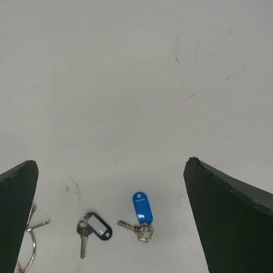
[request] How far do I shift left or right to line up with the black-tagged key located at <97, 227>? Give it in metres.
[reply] Left 0.019 metres.
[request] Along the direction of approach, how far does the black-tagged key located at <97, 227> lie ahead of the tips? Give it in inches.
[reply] ~2.0 inches.
